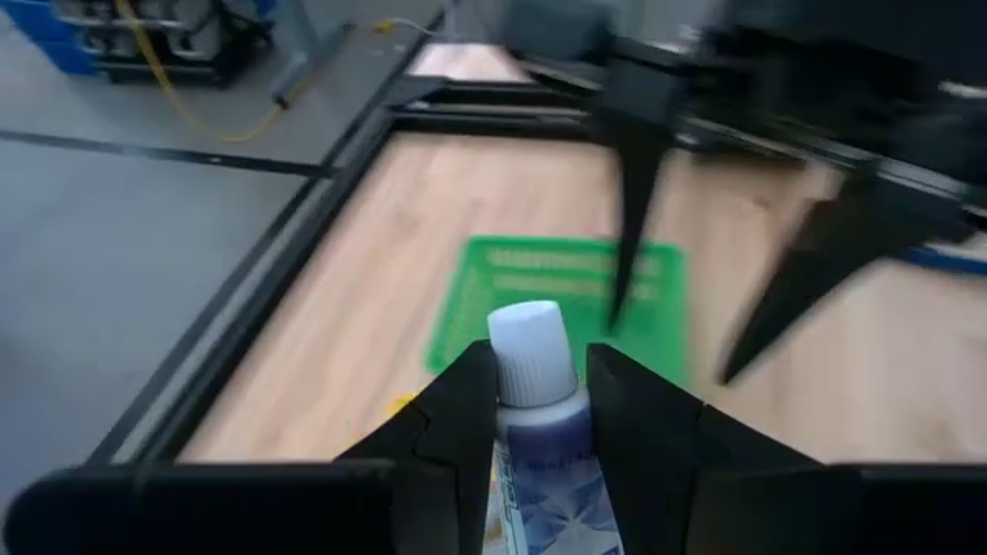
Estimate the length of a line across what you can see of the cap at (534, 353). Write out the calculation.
Real size ≈ 1.4 cm
Opposite edges: (498, 359), (568, 348)
Size in the image = √((568 − 498)² + (359 − 348)²) = 71 px
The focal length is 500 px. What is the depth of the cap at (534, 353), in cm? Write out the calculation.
Depth = focal length × real size ÷ size in the image = 500 × 1.4 ÷ 71 = 9.9 cm
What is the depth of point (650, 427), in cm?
7.0
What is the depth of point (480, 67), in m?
0.60
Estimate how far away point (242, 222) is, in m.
1.87
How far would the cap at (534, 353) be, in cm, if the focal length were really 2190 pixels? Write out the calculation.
Depth = focal length × real size ÷ size in the image = 2190 × 1.4 ÷ 71 = 43.2 cm
